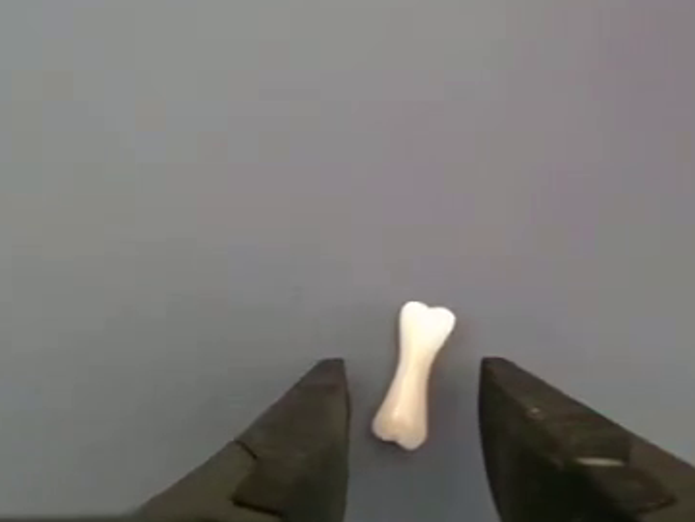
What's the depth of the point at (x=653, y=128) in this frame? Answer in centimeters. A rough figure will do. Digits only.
13

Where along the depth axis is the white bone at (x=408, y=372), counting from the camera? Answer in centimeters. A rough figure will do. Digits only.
11

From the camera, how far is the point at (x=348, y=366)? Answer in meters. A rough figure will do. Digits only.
0.11

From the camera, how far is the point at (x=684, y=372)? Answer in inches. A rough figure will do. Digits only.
5

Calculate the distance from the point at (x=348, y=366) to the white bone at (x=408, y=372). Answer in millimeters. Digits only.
11

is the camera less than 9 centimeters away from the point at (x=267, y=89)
No

